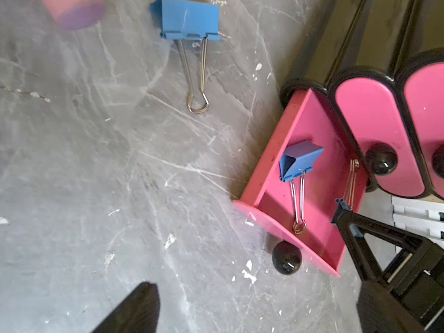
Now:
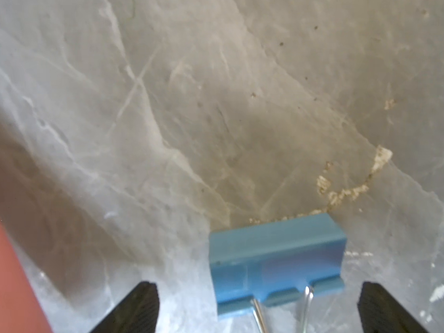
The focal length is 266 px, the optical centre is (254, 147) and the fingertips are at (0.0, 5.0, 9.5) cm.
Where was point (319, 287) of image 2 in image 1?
[210, 37]
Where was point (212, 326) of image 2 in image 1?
[158, 53]
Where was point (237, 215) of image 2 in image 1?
out of view
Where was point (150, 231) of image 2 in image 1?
out of view
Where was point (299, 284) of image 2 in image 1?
[201, 34]
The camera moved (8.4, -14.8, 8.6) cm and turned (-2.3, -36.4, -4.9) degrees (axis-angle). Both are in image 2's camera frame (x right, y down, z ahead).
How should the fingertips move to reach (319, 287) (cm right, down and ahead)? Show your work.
Match in image 1: (210, 37)
Lens distortion: small, but non-square pixels can throw off triangulation
Estimated depth ≈ 10.2 cm
Right of the camera ≈ 2.5 cm
Down from the camera ≈ 5.0 cm
Offset = (right, down, depth) − fingertips = (2.5, 5.0, 10.2) − (0.0, 5.0, 9.5) = (2.5, 0.0, 0.7) cm
Would the fingertips close on that exact spot? maybe
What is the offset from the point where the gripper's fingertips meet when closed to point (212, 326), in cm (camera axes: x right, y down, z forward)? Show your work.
Match in image 1: (158, 53)
Lens distortion: small
With the camera's turn undone = (158, 53) rotated by (2.3, 36.4, 4.9) degrees = (342, 41)
Shift in y = 41 − 326 = -285 px
Pixels from centre = 41 − 147 = -106 px
Depth = (focal length × move down − pixels from centre × move ahead) ÷ shift = (266 × (-14.8) − (-106) × 8.6) ÷ (-285) = (-3936.8 − (-911.6)) ÷ (-285) = -3025.2 ÷ (-285) = 10.6 cm
Right of the camera ≈ -1.7 cm
Down from the camera ≈ 6.7 cm
Offset = (right, down, depth) − fingertips = (-1.7, 6.7, 10.6) − (0.0, 5.0, 9.5) = (-1.7, 1.7, 1.1) cm
Would the fingertips close on that exact spot? no
